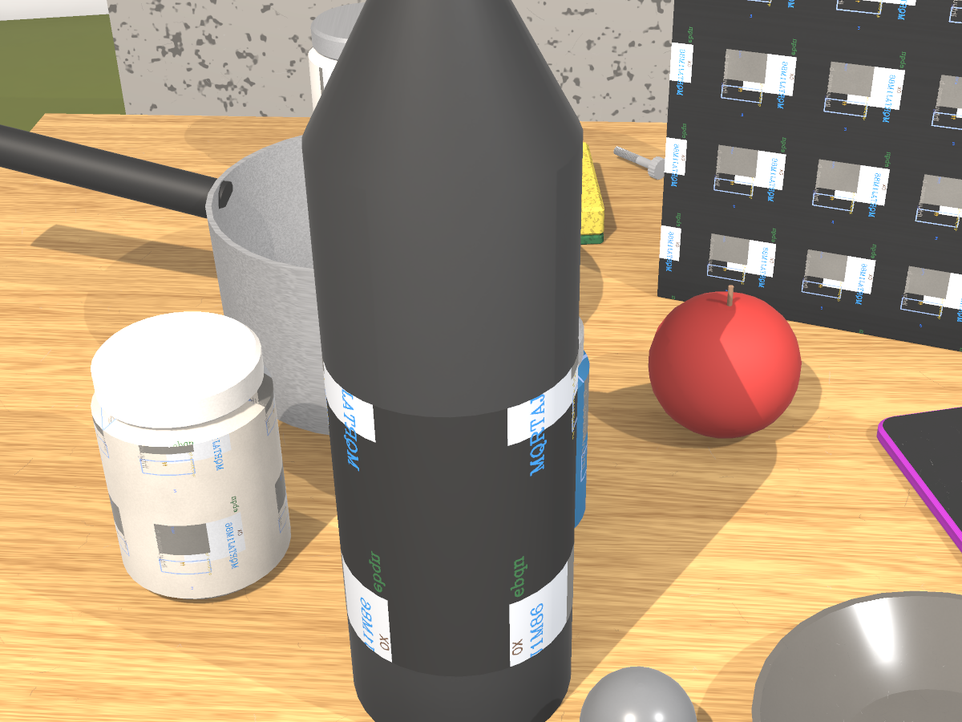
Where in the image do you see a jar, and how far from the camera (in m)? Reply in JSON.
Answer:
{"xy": [191, 454], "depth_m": 0.552}

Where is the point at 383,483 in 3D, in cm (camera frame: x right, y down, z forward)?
(-3.2, 4.1, 46.5)

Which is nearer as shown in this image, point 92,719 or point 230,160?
point 92,719

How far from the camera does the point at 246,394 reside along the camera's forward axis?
56.0 cm

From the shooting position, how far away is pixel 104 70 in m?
2.904

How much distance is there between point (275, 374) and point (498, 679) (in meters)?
0.239

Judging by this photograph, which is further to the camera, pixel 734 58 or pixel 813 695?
pixel 734 58

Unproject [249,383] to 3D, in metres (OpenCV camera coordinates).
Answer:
(-0.093, 0.009, 0.561)

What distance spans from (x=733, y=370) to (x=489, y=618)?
21.1 cm

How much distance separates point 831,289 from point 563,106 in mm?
375

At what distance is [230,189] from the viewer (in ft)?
2.416

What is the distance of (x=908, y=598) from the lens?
0.558m

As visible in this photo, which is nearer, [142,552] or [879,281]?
[142,552]

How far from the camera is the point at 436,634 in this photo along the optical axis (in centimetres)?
49.5

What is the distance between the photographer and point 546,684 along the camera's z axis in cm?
52.9

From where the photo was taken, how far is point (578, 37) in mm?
1189

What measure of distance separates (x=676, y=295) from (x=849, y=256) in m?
0.102

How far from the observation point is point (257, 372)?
566mm
